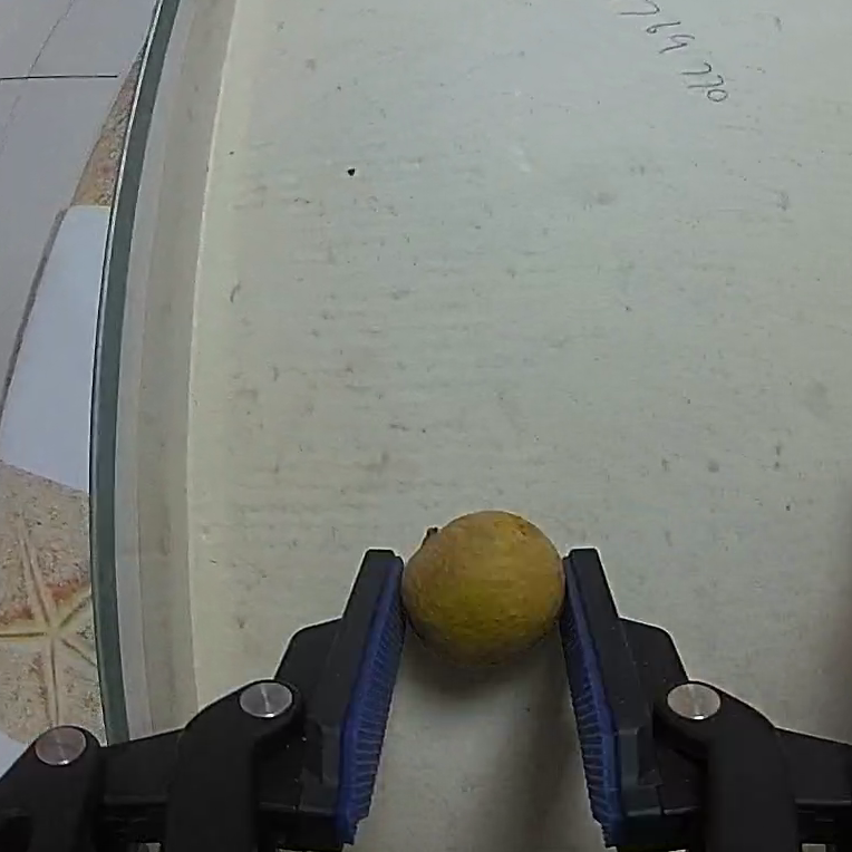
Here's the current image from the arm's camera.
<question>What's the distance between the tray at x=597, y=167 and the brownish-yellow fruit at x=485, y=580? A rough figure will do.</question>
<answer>Approximately 9 centimeters.</answer>
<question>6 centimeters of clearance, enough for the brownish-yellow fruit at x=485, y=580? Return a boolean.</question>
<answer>True</answer>
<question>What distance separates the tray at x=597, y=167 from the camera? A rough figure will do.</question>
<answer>Approximately 15 centimeters.</answer>
